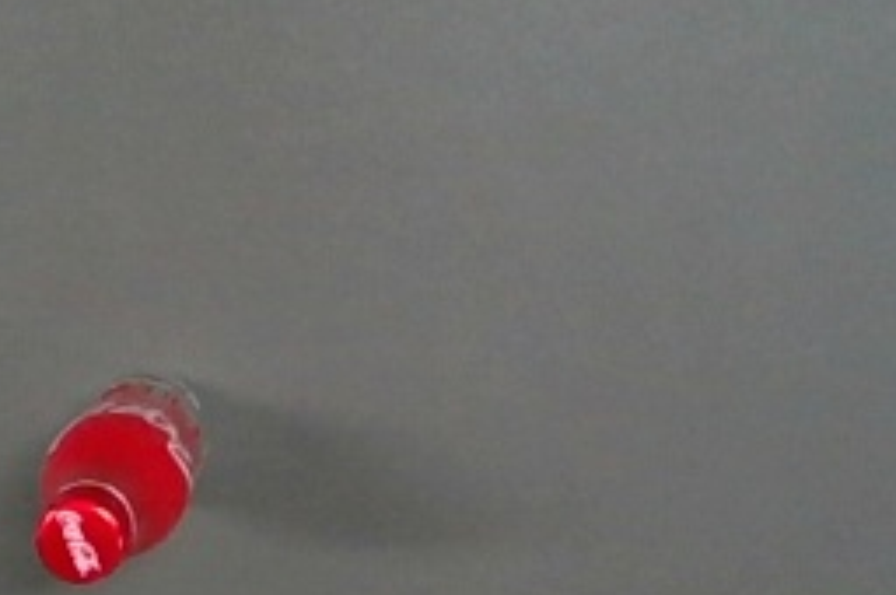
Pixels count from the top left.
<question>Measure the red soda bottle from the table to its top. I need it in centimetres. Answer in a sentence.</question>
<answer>Its top is 18.2 cm up.</answer>
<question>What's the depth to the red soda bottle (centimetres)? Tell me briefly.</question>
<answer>43.2 cm or so.</answer>
